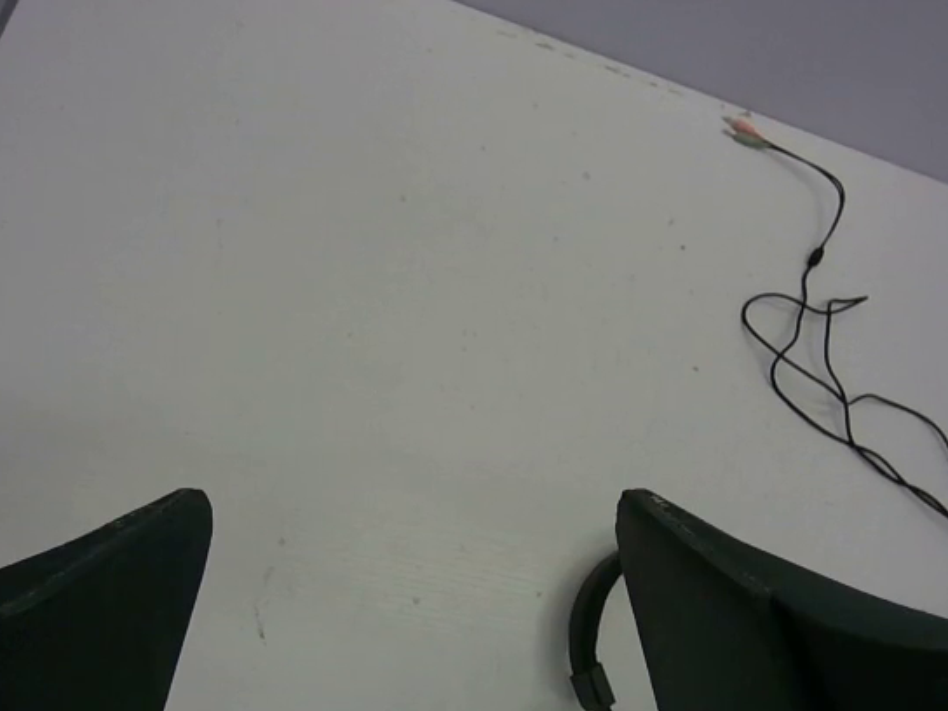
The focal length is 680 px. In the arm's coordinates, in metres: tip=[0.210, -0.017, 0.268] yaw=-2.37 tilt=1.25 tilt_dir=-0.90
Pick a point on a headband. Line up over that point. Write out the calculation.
Headband: at (584, 616)
Where the gripper would land: (296, 612)
Offset right in the image ≈ 0.177 m
Offset up in the image ≈ 0.000 m
Image right, in the arm's axes = (cos(yaw), sin(yaw)) = (cos(-2.37), sin(-2.37)) = (-0.717, -0.697)
Image up, in the arm's axes = (-sin(yaw), cos(yaw)) = (0.697, -0.717)
Move = offset right · image right + offset up · image up = 0.177 · (-0.717, -0.697) + 0.000 · (0.697, -0.717) = (-0.127, -0.123) m
Goal = tip + move = (0.210, -0.017) + (-0.127, -0.123) = (0.083, -0.140) m
Length of the move = √((-0.127)² + (-0.123)²) = 0.177 m
Lined up before the move (within 0.02 m)? 0.177 ≥ 0.02, so no
